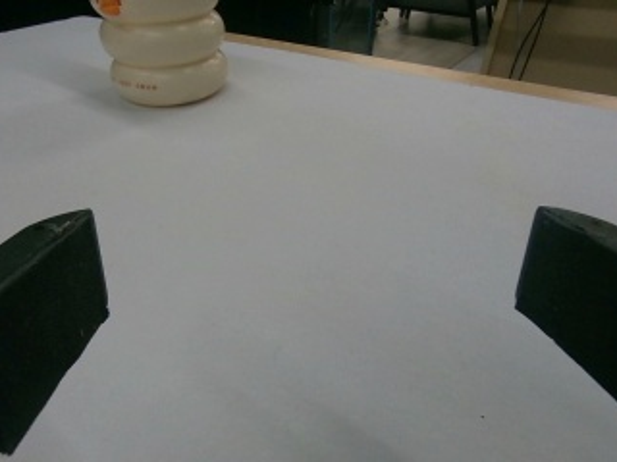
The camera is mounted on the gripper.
What's the camera's distance to the surface at [64, 210]?

Roughly 22.9 centimeters.

Determine whether the surface at [465, 54] is positioned farther from the camera than the surface at [53, 233].

Yes.

Estimate the depth separation of the surface at [132, 314] relative to the surface at [598, 270].

About 9.7 centimeters.

What's the range from the camera to the surface at [105, 228]?

Looks like 21.8 centimeters.

Check whether the distance from the camera to the surface at [157, 231] is below 11 centimeters.

No.

